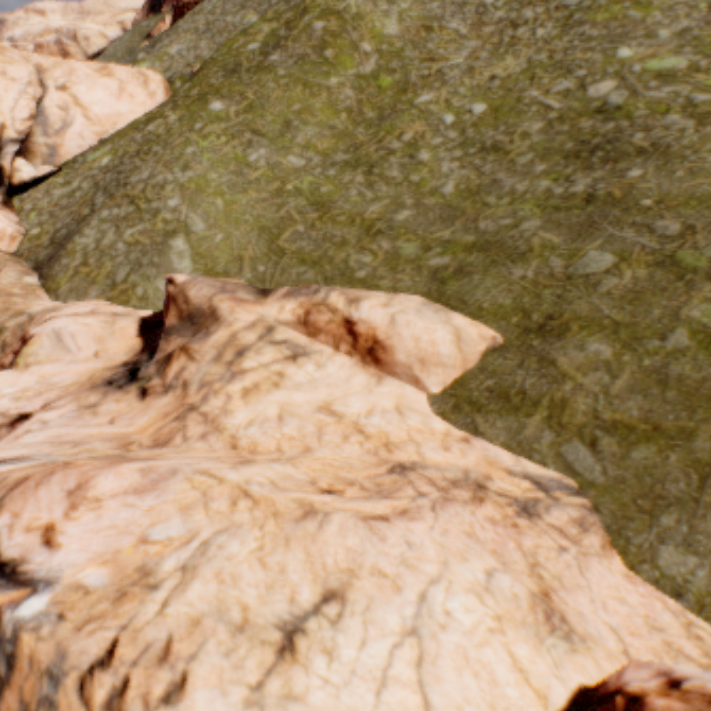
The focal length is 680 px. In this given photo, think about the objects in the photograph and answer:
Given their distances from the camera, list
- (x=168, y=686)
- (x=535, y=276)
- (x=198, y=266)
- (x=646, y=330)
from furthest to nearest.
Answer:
(x=198, y=266)
(x=535, y=276)
(x=646, y=330)
(x=168, y=686)

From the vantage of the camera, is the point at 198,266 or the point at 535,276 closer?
the point at 535,276

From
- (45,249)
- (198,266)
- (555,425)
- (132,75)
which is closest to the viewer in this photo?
(555,425)

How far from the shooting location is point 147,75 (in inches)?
1757

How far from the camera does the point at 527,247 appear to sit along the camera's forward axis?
23736 mm

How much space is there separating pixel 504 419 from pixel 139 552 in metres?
10.4

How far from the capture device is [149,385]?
19.7m

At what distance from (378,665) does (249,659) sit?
1610 millimetres

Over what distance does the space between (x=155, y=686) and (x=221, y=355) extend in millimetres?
11560

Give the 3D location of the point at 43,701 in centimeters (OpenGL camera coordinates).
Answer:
(-379, -409, -860)

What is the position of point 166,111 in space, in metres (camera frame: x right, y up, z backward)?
(-11.43, 14.76, -38.33)

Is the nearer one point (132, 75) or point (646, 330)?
point (646, 330)

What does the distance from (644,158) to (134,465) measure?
21.5 meters

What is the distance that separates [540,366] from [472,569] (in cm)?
902

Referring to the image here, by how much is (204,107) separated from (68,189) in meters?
9.15

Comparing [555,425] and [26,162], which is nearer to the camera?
[555,425]

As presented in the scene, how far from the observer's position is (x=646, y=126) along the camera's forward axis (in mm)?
26880

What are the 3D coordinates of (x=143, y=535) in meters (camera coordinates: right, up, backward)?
(-3.22, -2.63, -10.45)

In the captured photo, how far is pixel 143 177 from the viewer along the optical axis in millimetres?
32394

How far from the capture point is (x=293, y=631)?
9.33m

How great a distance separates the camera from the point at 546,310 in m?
20.7

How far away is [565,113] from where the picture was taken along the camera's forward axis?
30.1 metres

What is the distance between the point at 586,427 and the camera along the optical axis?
16.7 metres
